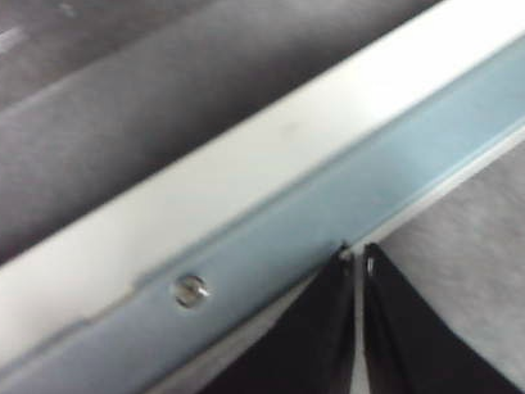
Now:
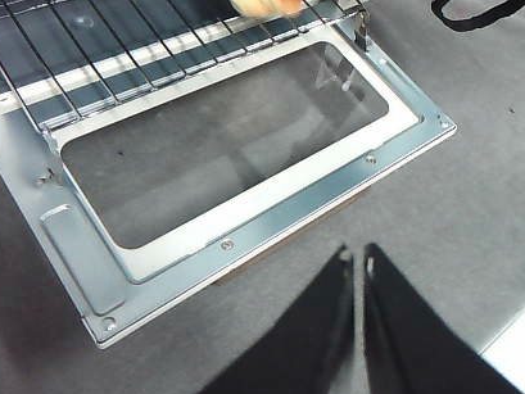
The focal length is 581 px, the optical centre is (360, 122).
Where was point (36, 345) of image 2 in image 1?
out of view
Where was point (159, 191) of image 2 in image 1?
[73, 90]
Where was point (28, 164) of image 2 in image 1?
out of view
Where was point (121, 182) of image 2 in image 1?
out of view
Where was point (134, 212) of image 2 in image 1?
[11, 143]
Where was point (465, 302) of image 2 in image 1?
out of view
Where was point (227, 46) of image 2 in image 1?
out of view
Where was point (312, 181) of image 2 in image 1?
[438, 86]
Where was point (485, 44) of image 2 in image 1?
out of view
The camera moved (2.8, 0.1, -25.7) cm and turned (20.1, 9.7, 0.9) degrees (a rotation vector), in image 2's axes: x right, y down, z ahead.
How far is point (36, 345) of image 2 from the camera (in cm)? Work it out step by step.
In image 1: out of view, so can't triangulate
Depth by eye ≈ 32.9 cm
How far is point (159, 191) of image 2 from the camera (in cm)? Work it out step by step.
In image 1: (73, 90)
Lens distortion: small
Corrected for the turn = (73, 90) rotated by (-20.1, -9.7, -0.9) degrees = (-80, 314)
Disparity in x = -80 − 159 = -239 px
Pixels from centre = -80 − 360 = -440 px
Depth = (focal length × move right − pixels from centre × move ahead) / disparity = (581 × 2.8 − (-440) × (-25.7)) / (-239) = (1626.8 − 11308) / (-239) = -9681.2 / (-239) = 40.5 cm
